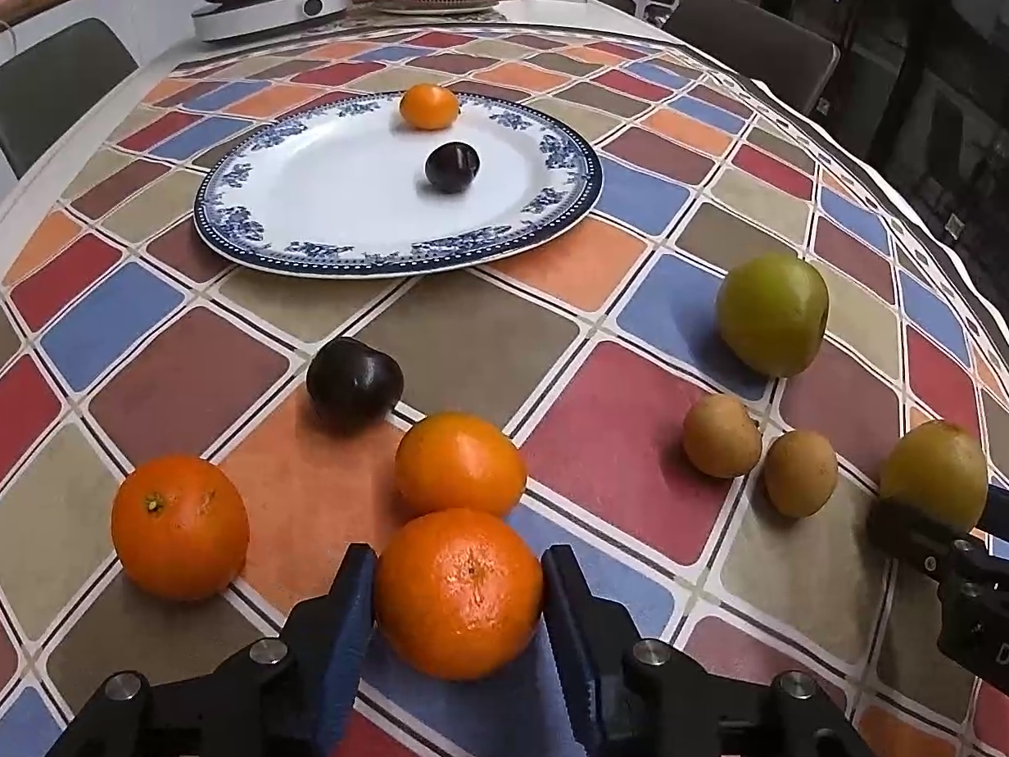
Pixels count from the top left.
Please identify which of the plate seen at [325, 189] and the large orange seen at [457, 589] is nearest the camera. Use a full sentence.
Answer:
From the camera's viewpoint, the closer of the plate seen at [325, 189] and the large orange seen at [457, 589] is the large orange.
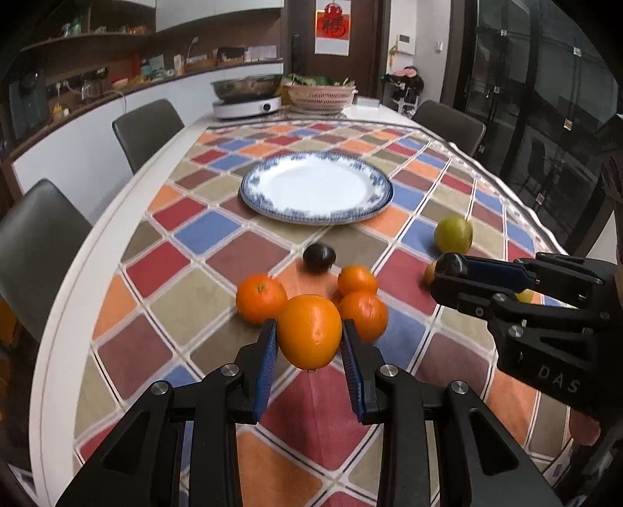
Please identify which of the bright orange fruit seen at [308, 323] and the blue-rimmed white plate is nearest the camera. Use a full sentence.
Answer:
From the camera's viewpoint, the closer of the bright orange fruit seen at [308, 323] and the blue-rimmed white plate is the bright orange fruit.
